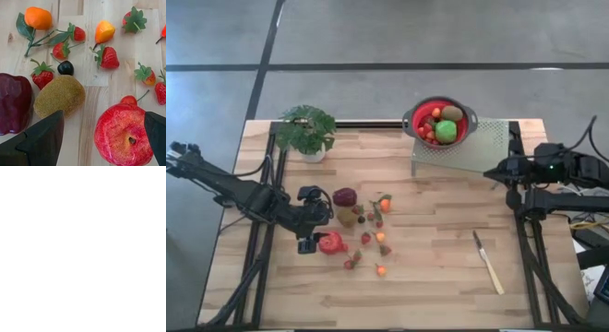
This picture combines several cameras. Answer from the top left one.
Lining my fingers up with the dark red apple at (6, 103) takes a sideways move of 114 millimeters to the left.
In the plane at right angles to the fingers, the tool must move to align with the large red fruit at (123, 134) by 28 millimeters to the right and 56 millimeters down.
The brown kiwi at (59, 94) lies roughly 114 millimeters from the fingertips.
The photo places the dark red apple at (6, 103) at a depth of 208 millimeters.
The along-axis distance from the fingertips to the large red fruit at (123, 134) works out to 60 millimeters.
